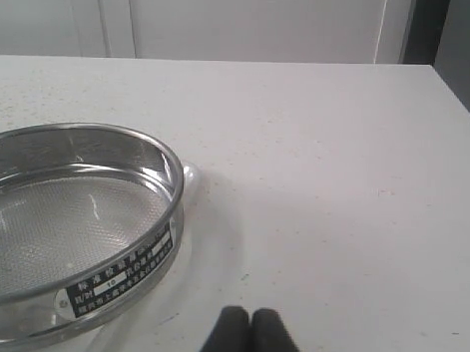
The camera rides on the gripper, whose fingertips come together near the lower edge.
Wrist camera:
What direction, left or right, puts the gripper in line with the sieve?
left
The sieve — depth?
396 mm
